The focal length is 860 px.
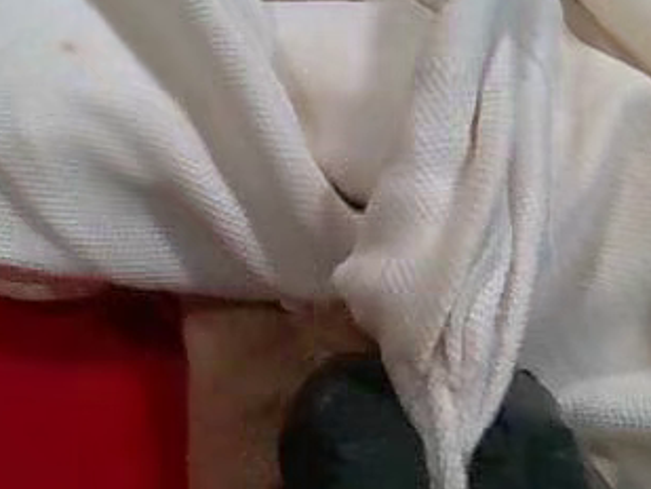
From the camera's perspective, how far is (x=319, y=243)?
0.321ft

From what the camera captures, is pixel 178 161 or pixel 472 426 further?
pixel 178 161

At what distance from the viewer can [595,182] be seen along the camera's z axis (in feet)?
0.333

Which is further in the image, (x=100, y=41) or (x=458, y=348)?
(x=100, y=41)

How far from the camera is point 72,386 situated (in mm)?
114

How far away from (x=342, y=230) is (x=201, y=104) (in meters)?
0.021

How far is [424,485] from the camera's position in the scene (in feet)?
0.215

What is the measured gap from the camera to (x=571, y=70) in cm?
11.0

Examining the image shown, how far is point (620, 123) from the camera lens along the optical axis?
10.5cm

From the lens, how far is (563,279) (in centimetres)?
9.8

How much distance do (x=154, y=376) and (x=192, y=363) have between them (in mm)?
10

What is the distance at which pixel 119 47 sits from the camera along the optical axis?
10.4cm

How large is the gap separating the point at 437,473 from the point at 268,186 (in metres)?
0.041

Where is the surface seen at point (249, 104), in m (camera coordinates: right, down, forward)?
(-0.008, -0.015, 0.097)

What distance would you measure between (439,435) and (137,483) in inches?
2.08

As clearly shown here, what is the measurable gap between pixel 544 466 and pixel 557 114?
2.02 inches

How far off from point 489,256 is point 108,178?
0.045 m

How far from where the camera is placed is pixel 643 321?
0.103m

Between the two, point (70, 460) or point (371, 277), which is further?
point (70, 460)

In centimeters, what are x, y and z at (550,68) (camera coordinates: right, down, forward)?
(2.7, -2.1, 10.5)

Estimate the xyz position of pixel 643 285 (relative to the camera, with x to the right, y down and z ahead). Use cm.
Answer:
(3.9, 0.5, 10.3)
